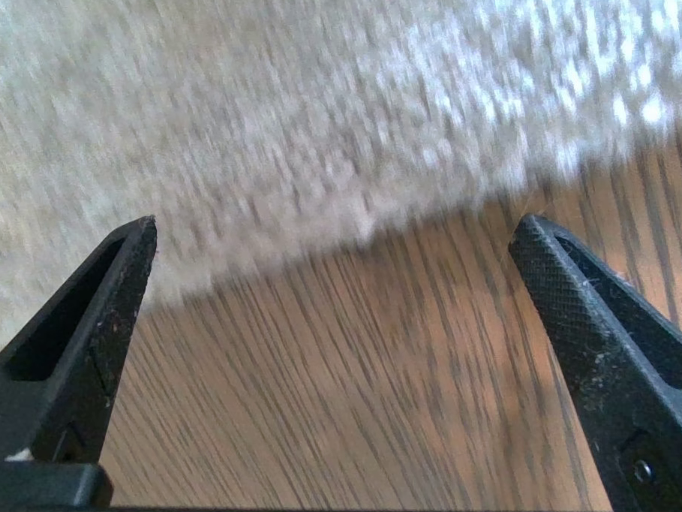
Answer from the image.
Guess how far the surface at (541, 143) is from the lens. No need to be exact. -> 5 inches
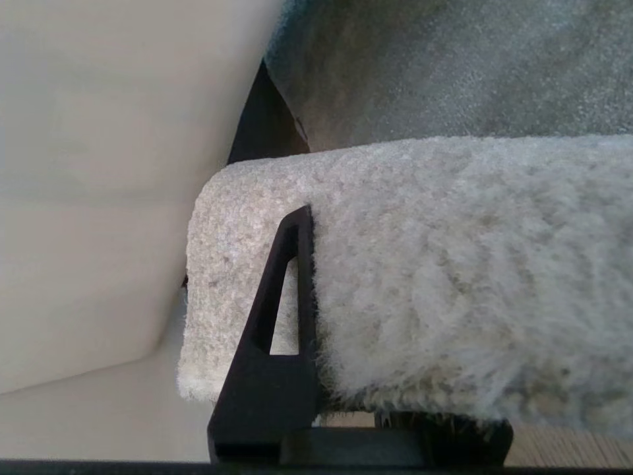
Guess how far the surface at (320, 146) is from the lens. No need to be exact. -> 18 inches
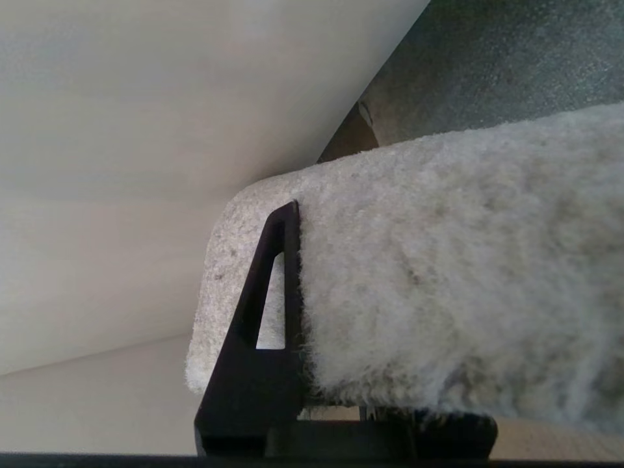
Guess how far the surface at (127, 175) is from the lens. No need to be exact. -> 8 inches
